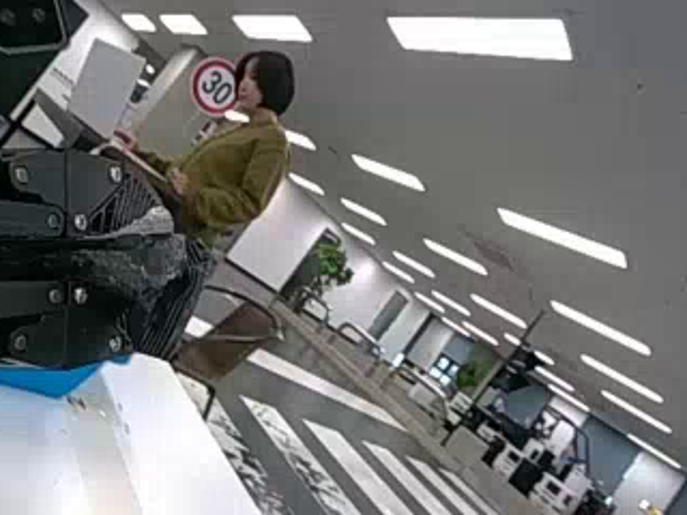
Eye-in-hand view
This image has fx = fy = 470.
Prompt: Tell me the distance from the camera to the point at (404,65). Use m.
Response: Somewhere near 3.5 m.

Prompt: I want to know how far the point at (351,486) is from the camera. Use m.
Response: Roughly 3.1 m.

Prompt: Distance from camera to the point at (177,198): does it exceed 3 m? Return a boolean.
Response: False

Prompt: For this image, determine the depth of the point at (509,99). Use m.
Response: The depth is 3.1 m.

